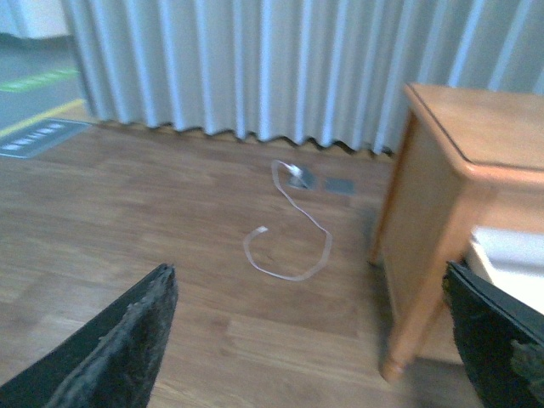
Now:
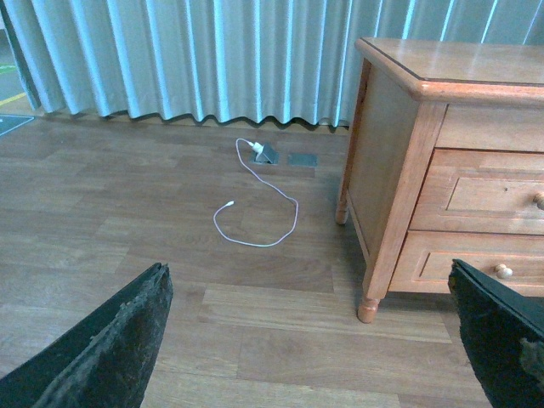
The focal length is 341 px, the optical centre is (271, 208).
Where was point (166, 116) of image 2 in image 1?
[208, 131]
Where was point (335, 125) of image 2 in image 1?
[376, 151]
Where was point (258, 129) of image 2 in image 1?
[297, 150]
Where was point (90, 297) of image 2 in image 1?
hidden
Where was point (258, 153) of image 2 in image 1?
[294, 176]
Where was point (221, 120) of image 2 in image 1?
[261, 138]
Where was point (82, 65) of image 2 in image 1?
[135, 79]
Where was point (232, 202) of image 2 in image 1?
[264, 228]
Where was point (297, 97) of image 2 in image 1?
[339, 120]
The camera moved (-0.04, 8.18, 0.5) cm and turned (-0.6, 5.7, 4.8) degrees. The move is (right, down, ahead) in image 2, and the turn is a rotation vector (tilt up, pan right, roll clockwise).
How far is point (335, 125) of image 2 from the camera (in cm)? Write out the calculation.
Match in image 1: (376, 151)
Lens distortion: small
Without the rotation = (376, 151) rotated by (0.6, -5.7, -4.8) degrees = (335, 142)
Disparity in y = 142 - 125 = 17 px
Pixels from centre = 142 - 208 = -66 px
Depth = (focal length * move down - pixels from centre * move ahead) / disparity = (341 * 8.18 - (-66) * 0.5) / 17 = (2789.38 - (-33)) / 17 = 2822.38 / 17 = 166.0 cm
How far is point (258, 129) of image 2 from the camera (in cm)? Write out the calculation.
Match in image 1: (297, 150)
Lens distortion: small
Without the rotation = (297, 150) rotated by (0.6, -5.7, -4.8) degrees = (258, 146)
Disparity in y = 146 - 129 = 17 px
Pixels from centre = 146 - 208 = -62 px
Depth = (focal length * move down - pixels from centre * move ahead) / disparity = (341 * 8.18 - (-62) * 0.5) / 17 = (2789.38 - (-31)) / 17 = 2820.38 / 17 = 165.9 cm
